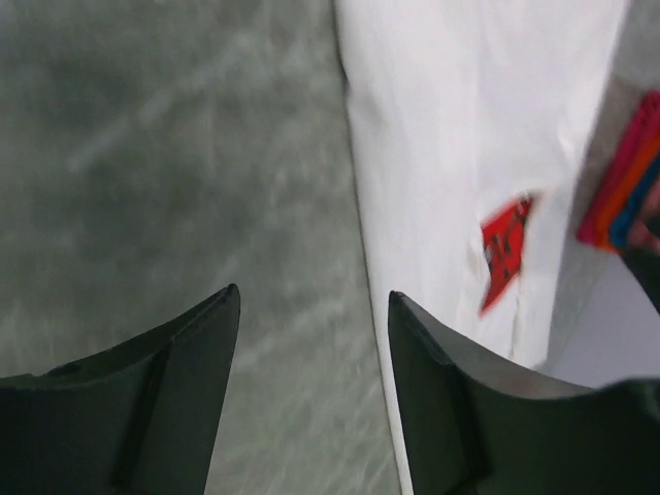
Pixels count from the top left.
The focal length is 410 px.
(1) Relative to the gripper, how far over to the left or right is the white fabric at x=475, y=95 (cm)?
Solution: Right by 9.5 centimeters.
(2) Range to the white fabric (cm)?
Solution: 24.7 centimeters.
